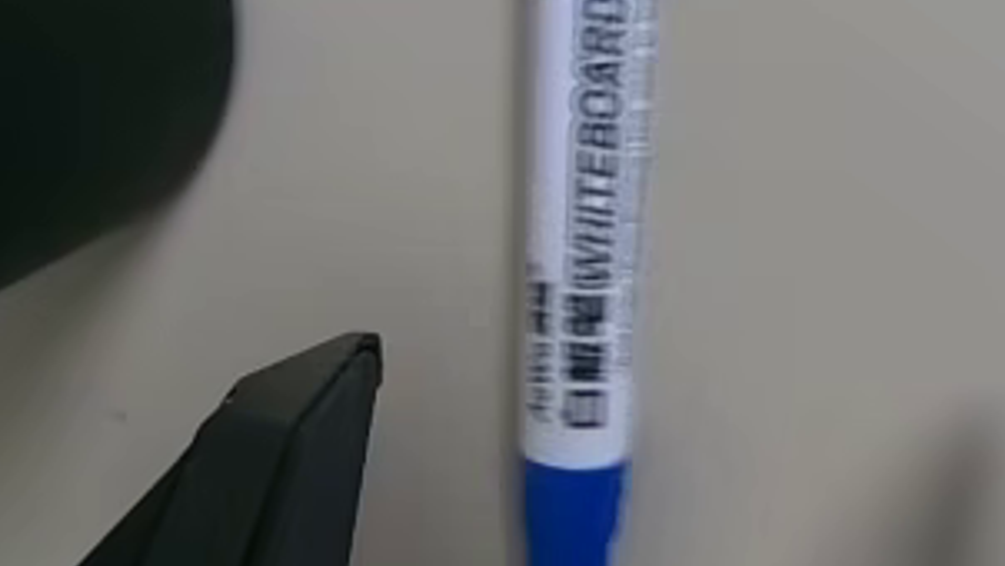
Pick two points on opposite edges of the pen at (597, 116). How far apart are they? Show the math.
Real size ~ 1.4 cm
Edge pixels: (525, 113), (651, 119)
Size in the image = sqrt((651 - 525)**2 + (119 - 113)**2) = 126 px
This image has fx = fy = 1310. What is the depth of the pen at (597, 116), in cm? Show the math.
Depth = focal length * real size / size in the image = 1310 * 1.4 / 126 = 14.6 cm
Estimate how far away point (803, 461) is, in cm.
16.6
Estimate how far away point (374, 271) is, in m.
0.171
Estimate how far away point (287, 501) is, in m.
0.097
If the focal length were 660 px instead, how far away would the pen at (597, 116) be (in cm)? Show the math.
Depth = focal length * real size / size in the image = 660 * 1.4 / 126 = 7.3 cm
